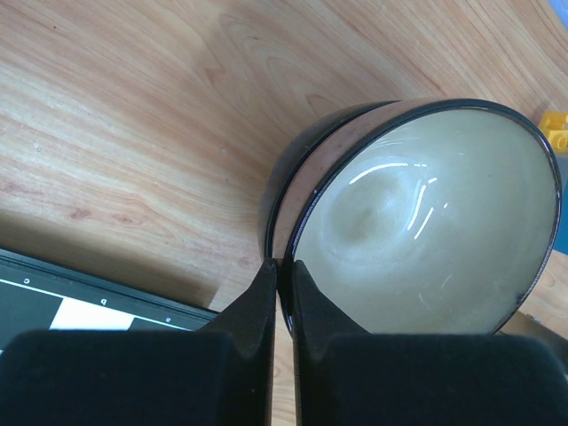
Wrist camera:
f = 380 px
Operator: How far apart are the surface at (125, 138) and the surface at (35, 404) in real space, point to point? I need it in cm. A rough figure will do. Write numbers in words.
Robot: Eighteen centimetres
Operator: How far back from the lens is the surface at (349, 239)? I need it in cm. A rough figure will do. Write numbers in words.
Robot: Twenty centimetres
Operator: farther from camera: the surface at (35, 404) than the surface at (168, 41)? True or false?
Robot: False
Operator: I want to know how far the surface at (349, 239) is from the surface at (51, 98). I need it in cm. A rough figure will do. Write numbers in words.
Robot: Sixteen centimetres
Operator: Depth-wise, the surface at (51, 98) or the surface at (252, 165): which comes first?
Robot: The surface at (51, 98)
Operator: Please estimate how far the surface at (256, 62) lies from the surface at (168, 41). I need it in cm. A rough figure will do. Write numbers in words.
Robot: Four centimetres
